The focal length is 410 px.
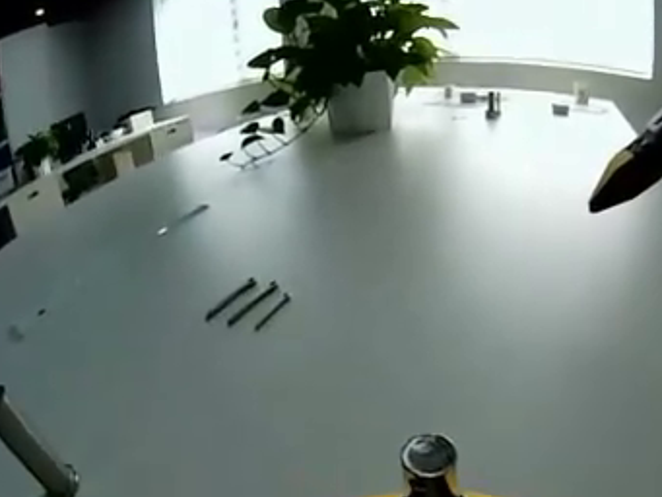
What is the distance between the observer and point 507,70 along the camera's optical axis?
2.064 metres

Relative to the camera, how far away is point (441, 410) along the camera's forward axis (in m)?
0.171

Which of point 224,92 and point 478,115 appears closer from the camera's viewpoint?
point 478,115

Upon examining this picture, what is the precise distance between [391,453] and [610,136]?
83.2 cm

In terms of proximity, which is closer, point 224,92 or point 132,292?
point 132,292

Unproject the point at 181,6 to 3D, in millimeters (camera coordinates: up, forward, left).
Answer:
(2363, 3325, 1565)

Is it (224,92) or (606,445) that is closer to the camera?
(606,445)

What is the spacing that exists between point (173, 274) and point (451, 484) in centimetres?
32.3

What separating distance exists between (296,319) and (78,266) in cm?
35.0

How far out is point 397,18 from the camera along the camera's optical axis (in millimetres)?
693

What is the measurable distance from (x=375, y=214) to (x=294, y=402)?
24.0 cm

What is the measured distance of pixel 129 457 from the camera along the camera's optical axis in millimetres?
175

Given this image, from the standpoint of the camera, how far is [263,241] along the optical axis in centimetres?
38.2

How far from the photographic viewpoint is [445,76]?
89.63 inches

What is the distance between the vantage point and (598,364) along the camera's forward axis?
172 mm

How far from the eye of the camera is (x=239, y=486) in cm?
15.2

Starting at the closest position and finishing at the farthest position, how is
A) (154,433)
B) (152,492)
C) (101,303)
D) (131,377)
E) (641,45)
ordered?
1. (152,492)
2. (154,433)
3. (131,377)
4. (101,303)
5. (641,45)

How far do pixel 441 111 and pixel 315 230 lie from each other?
79.3cm

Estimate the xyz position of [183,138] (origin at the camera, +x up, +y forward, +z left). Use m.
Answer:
(0.901, 3.103, 1.211)

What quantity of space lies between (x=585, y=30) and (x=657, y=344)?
235.9cm

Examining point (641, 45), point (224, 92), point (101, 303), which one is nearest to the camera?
point (101, 303)

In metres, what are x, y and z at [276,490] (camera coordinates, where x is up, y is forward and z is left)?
(-0.097, 0.148, 0.027)

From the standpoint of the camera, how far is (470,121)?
0.859 m
